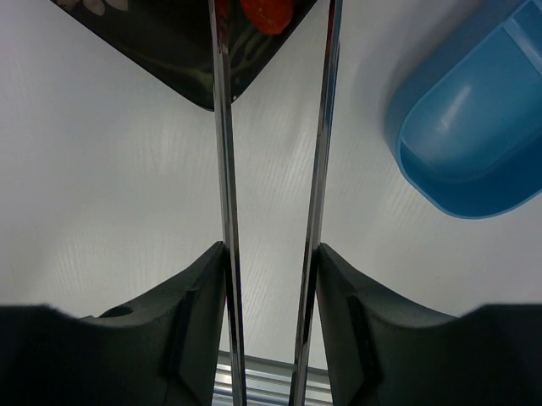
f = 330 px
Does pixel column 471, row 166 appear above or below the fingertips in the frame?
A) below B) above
B

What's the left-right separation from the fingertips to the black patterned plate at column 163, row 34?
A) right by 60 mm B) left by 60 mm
B

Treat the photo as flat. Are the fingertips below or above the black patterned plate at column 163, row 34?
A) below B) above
A

